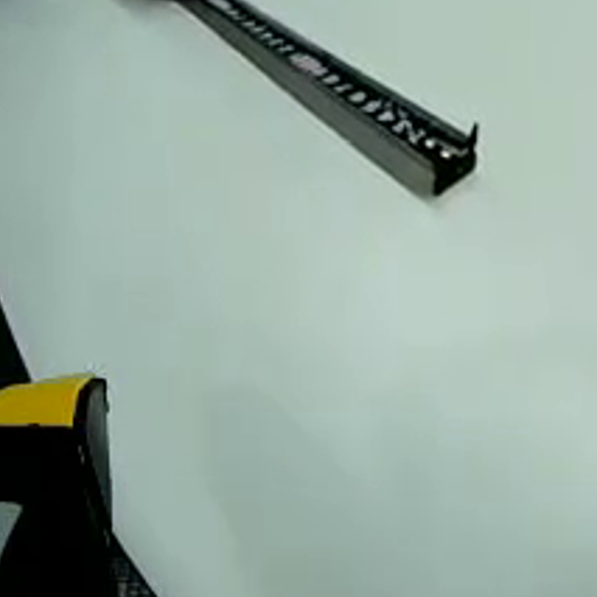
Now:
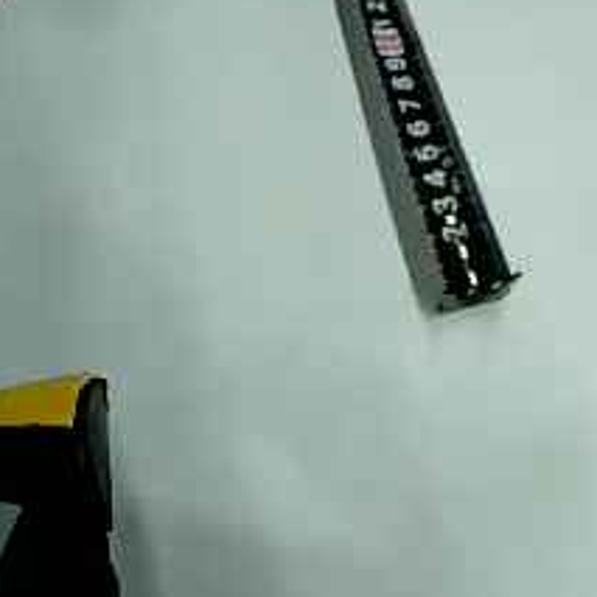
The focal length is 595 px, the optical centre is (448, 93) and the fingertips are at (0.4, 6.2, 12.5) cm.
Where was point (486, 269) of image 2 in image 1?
[452, 144]
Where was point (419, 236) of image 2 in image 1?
[392, 153]
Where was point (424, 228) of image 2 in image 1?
[395, 146]
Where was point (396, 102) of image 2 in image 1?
[334, 90]
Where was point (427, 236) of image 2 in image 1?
[400, 149]
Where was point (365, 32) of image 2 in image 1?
[287, 66]
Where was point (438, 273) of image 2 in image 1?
[421, 165]
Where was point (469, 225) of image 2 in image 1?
[425, 128]
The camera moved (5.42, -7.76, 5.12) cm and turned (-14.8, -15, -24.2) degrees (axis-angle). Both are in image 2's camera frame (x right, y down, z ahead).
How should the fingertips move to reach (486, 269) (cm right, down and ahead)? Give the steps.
Match in image 1: (452, 144)
Lens distortion: small
With the camera's turn undone = (452, 144) rotated by (14.8, 15, 24.2) degrees = (619, 23)
Parallax in y = 23 - 269 = -246 px
Pixels from centre = 23 - 93 = -70 px
Depth = (focal length * move down - pixels from centre * move ahead) / parallax = (595 * (-7.76) - (-70) * 5.12) / (-246) = (-4617.2 - (-358.4)) / (-246) = -4258.8 / (-246) = 17.3 cm
Right of the camera ≈ 1.1 cm
Down from the camera ≈ 5.3 cm
From the fingertips = (right, down, depth) - fingertips = (1.1, 5.3, 17.3) - (0.4, 6.2, 12.5) = (0.7, -0.9, 4.8) cm
Is that point where the fingertips would close? no
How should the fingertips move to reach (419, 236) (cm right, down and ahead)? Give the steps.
Match in image 1: (392, 153)
Lens distortion: small
With the camera's turn undone = (392, 153) rotated by (14.8, 15, 24.2) degrees = (558, 6)
Parallax in y = 6 - 236 = -230 px
Pixels from centre = 6 - 93 = -87 px
Depth = (focal length * move down - pixels from centre * move ahead) / parallax = (595 * (-7.76) - (-87) * 5.12) / (-230) = (-4617.2 - (-445.44)) / (-230) = -4171.76 / (-230) = 18.1 cm
Right of the camera = (x - centre x) * depth / focal length = (419 - 448) * 18.1 / 595 = -0.9 cm
Down from the camera = (y - centre y) * depth / focal length = (236 - 93) * 18.1 / 595 = 4.4 cm
From the fingertips = (right, down, depth) - fingertips = (-0.9, 4.4, 18.1) - (0.4, 6.2, 12.5) = (-1.3, -1.8, 5.6) cm
Is that point where the fingertips would close? no
